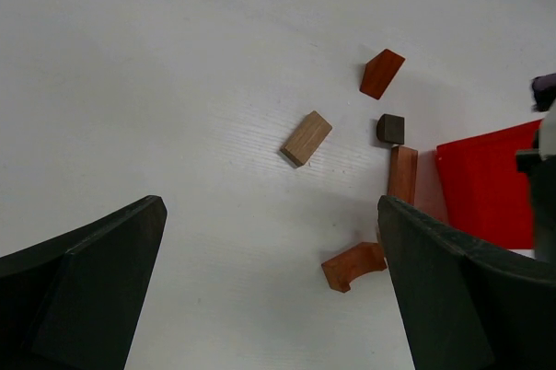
Input: In the image, is the dark cube at pixel [389, 125] down or up with respect to the small reddish block at pixel [384, 66]?
Output: down
Input: With the gripper held still, toward which side of the image should the small reddish block at pixel [384, 66] be moved to come in line with it?
Output: left
Input: State whether the fingertips appear to the right or left of the dark cube at pixel [389, 125] in the image.
Output: left
